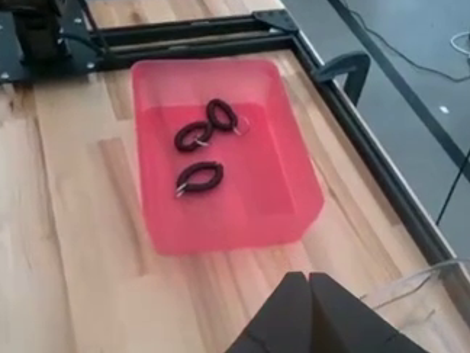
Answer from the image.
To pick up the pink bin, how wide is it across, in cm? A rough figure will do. 20
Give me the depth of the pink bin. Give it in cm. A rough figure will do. 54
